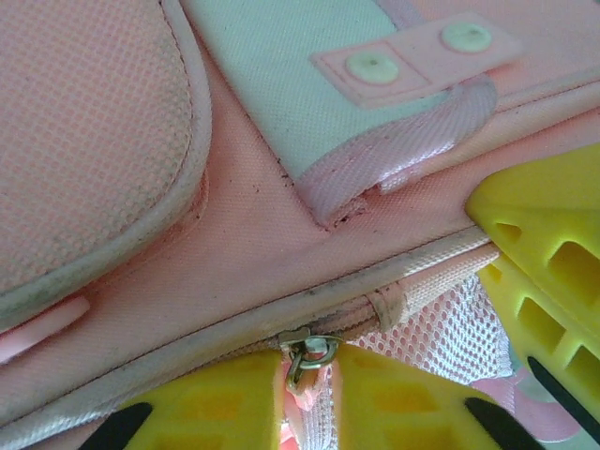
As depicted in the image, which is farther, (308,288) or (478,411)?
(308,288)

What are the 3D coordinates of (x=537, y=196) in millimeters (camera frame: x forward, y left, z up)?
(72, -47, 5)

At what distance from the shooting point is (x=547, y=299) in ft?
0.232

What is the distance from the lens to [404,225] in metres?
0.088

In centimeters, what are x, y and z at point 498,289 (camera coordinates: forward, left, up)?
(8.3, -4.5, -1.5)

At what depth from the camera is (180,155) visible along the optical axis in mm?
86

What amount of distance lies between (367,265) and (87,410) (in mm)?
65

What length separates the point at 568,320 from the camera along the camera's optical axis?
0.068 metres

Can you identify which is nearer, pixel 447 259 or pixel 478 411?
pixel 478 411

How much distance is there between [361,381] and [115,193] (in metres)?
0.065

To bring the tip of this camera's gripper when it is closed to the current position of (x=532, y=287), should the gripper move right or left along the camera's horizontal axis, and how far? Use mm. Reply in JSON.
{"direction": "right", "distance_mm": 45}

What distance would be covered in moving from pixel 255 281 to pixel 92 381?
0.038 meters

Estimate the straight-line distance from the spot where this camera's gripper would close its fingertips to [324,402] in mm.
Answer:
20

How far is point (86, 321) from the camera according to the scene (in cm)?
7.9

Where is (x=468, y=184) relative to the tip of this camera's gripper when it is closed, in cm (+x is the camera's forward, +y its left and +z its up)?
(0.0, -4.1, 4.5)

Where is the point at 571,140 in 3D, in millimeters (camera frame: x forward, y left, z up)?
(104, -77, 24)

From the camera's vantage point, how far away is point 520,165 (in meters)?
0.086

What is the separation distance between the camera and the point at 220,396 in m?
0.068

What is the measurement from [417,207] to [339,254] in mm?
23

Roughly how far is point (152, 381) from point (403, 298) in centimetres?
5.6

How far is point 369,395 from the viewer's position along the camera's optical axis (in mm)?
66

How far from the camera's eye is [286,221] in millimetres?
88

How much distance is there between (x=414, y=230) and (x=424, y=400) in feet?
0.123
